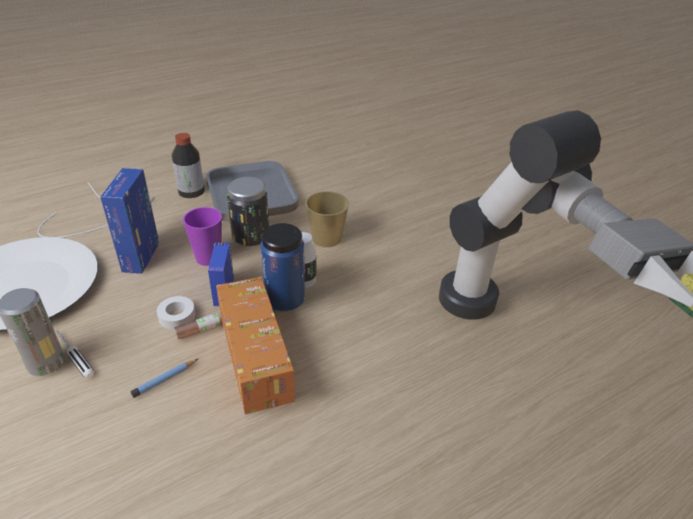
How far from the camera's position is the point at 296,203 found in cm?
118.8

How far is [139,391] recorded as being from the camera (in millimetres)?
805

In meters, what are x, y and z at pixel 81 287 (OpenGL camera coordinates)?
(-0.450, -0.048, -0.958)

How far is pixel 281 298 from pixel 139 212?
29.8 cm

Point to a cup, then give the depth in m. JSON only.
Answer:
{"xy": [327, 224], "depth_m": 1.049}

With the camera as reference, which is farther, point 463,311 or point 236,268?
point 236,268

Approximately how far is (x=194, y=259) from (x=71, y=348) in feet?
0.895

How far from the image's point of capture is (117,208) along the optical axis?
0.927m

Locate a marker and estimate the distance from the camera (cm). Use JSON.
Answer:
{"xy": [161, 378], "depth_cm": 82.2}

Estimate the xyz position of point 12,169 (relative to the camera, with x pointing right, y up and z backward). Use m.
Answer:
(-0.758, 0.206, -1.279)

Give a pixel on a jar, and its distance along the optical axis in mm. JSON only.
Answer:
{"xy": [248, 210], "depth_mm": 1031}

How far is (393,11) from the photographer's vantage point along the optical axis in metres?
2.355

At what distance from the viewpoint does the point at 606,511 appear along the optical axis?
27.54 inches

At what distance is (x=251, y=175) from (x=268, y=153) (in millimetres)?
112

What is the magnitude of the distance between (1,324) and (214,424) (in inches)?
15.60

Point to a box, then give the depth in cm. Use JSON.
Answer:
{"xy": [220, 269], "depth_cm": 90.9}

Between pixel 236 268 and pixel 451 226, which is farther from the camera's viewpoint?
pixel 236 268

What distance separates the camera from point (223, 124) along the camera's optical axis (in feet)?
4.894

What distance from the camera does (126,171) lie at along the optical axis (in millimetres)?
976

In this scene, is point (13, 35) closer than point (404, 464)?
No

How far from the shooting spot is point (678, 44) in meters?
2.145
